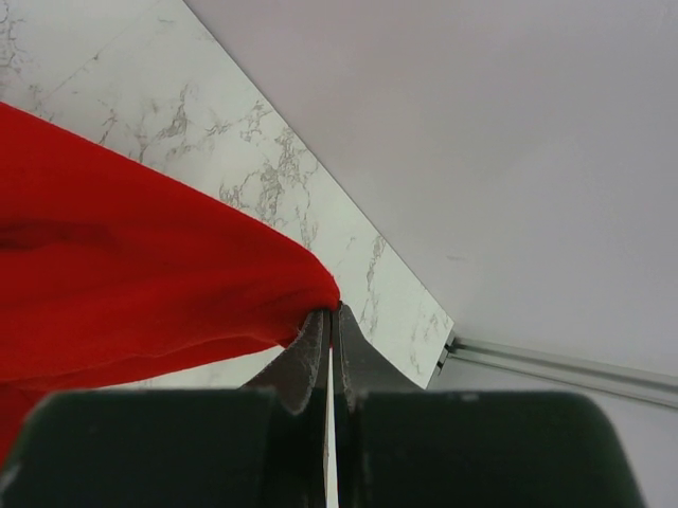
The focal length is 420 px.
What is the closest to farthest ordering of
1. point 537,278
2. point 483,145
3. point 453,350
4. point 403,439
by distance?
point 403,439 < point 483,145 < point 537,278 < point 453,350

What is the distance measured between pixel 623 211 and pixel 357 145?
0.731 ft

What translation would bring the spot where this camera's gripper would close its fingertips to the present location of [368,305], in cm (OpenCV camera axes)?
(3.9, 3.9, 34.2)

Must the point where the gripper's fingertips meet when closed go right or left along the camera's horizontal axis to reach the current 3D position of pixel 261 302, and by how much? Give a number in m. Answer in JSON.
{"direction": "left", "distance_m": 0.027}

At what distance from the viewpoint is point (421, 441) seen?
0.031m

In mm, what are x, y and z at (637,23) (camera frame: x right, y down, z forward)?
(153, -118, 209)

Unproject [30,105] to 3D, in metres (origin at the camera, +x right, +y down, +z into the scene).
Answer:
(-0.207, -0.101, 0.276)

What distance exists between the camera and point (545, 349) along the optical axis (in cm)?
54.0

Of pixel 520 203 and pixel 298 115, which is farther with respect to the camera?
pixel 298 115

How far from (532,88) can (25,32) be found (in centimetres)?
33.6

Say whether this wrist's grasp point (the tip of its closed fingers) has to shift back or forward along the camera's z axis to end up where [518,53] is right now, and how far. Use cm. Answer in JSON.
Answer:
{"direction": "forward", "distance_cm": 10.0}

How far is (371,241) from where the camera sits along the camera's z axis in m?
0.492

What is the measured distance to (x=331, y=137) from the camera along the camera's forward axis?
398 mm

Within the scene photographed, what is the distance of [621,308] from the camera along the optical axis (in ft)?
1.299

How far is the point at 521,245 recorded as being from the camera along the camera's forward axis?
1.286 feet

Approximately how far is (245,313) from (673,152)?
273 mm

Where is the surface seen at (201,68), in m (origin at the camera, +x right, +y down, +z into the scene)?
(-0.117, -0.161, 0.354)

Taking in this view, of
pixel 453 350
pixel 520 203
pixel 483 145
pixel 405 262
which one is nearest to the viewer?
pixel 483 145

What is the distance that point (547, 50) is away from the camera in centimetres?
23.9

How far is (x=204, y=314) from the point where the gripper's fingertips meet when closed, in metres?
0.053

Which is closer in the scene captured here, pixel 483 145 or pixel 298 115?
pixel 483 145

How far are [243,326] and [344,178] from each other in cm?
30.7

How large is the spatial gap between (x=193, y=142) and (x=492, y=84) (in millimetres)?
238

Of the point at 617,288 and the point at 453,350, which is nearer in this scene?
the point at 617,288

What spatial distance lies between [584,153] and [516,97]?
62 mm

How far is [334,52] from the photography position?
0.316 meters

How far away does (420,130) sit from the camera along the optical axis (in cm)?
33.8
